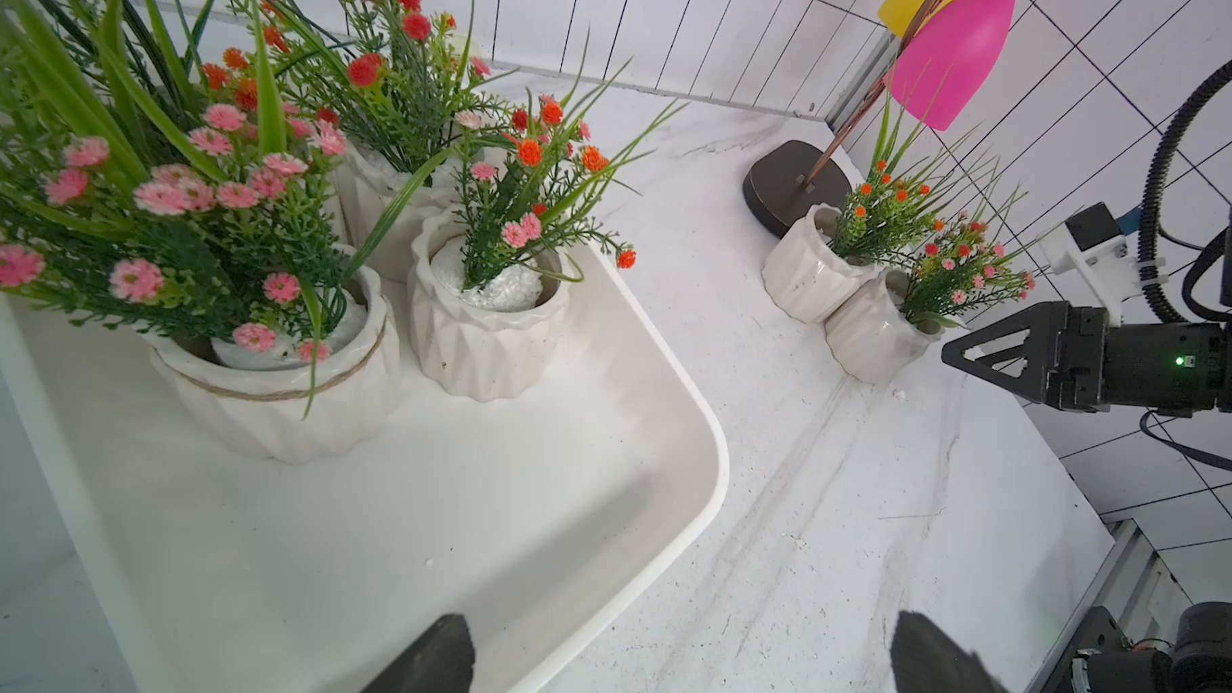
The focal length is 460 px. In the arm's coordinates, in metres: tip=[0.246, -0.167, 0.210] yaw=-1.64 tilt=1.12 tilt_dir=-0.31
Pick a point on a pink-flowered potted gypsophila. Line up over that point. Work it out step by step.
Pink-flowered potted gypsophila: at (868, 338)
Spot straight below the gripper: (540, 670)
Offset right in the picture ≈ 0.284 m
Offset up in the picture ≈ 0.270 m
Picture right, in the arm's axes = (cos(yaw), sin(yaw)) = (cos(-1.64), sin(-1.64)) = (-0.069, -0.998)
Picture up, in the arm's axes = (-sin(yaw), cos(yaw)) = (0.998, -0.069)
Move = offset right × picture right + offset up × picture up = 0.284 × (-0.069, -0.998) + 0.270 × (0.998, -0.069) = (0.250, -0.302) m
Target = tip + move = (0.246, -0.167) + (0.250, -0.302) = (0.496, -0.469) m
Length of the move = √(0.250² + (-0.302)²) = 0.392 m
Lined up before moving (within 0.02 m)? 0.392 ≥ 0.02, so no
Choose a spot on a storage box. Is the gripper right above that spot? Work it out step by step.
Storage box: at (702, 473)
Spot straight below the gripper: (540, 670)
Offset right in the picture ≈ 0.086 m
Offset up in the picture ≈ 0.099 m
Picture right, in the arm's axes = (cos(yaw), sin(yaw)) = (cos(-1.64), sin(-1.64)) = (-0.069, -0.998)
Picture up, in the arm's axes = (-sin(yaw), cos(yaw)) = (0.998, -0.069)
Move = offset right × picture right + offset up × picture up = 0.086 × (-0.069, -0.998) + 0.099 × (0.998, -0.069) = (0.093, -0.093) m
Target = tip + move = (0.246, -0.167) + (0.093, -0.093) = (0.339, -0.260) m
Length of the move = √(0.093² + (-0.093)²) = 0.132 m
Lined up (within 0.02 m)? 0.132 ≥ 0.02, so no
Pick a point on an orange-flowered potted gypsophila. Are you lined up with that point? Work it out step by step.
Orange-flowered potted gypsophila: at (811, 277)
Spot straight below the gripper: (540, 670)
Offset right in the picture ≈ 0.217 m
Offset up in the picture ≈ 0.314 m
Picture right, in the arm's axes = (cos(yaw), sin(yaw)) = (cos(-1.64), sin(-1.64)) = (-0.069, -0.998)
Picture up, in the arm's axes = (-sin(yaw), cos(yaw)) = (0.998, -0.069)
Move = offset right × picture right + offset up × picture up = 0.217 × (-0.069, -0.998) + 0.314 × (0.998, -0.069) = (0.298, -0.238) m
Target = tip + move = (0.246, -0.167) + (0.298, -0.238) = (0.544, -0.405) m
Length of the move = √(0.298² + (-0.238)²) = 0.381 m
Lined up (within 0.02 m)? 0.381 ≥ 0.02, so no
